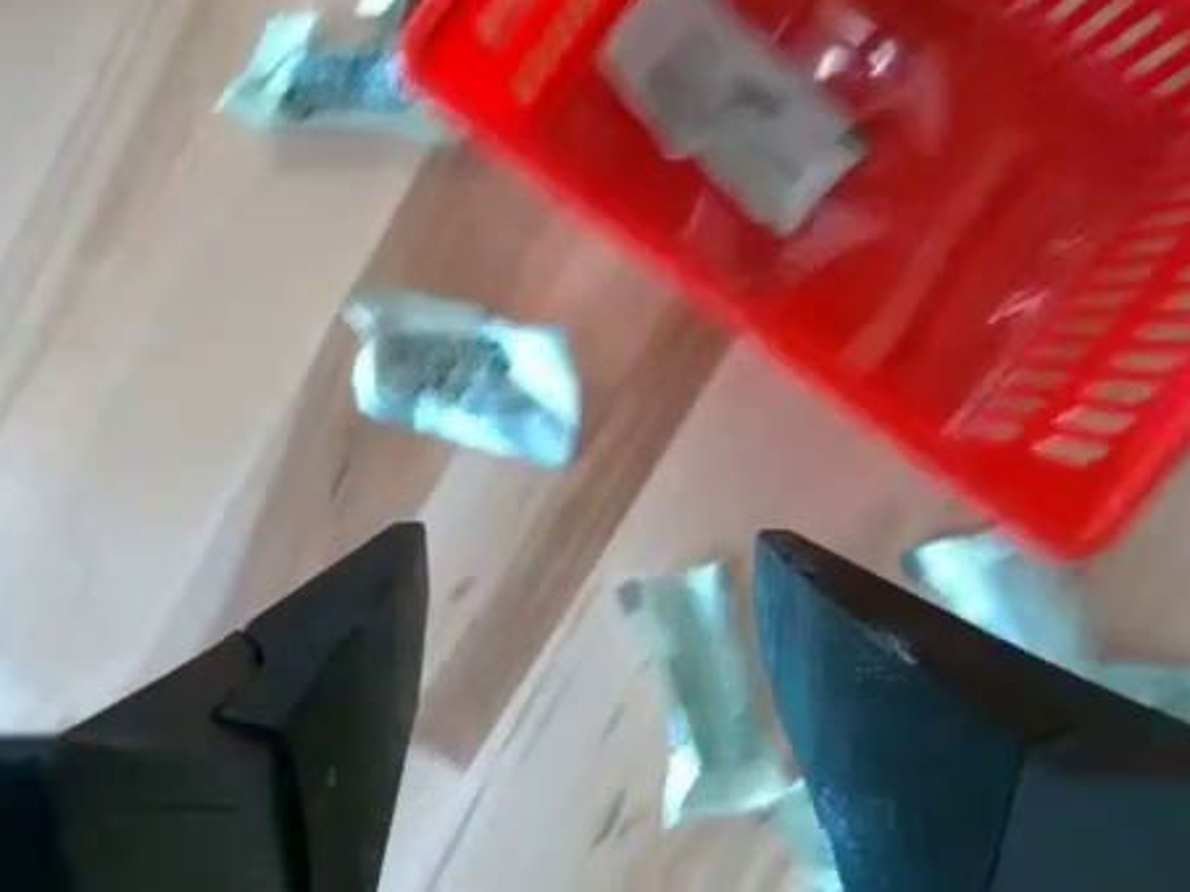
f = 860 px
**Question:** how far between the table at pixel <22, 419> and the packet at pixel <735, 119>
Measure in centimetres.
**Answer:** 19.9 cm

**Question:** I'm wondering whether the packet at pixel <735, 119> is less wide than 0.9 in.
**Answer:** No.

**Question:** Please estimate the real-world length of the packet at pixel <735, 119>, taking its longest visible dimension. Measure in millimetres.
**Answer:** Roughly 65 mm at its longest.

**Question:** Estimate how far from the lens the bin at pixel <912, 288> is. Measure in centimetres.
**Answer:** About 19.7 cm.

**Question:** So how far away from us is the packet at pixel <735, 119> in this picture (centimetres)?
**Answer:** The camera is 20.2 cm from the packet at pixel <735, 119>.

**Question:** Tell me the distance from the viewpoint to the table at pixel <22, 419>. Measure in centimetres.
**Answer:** Approximately 22.6 cm.

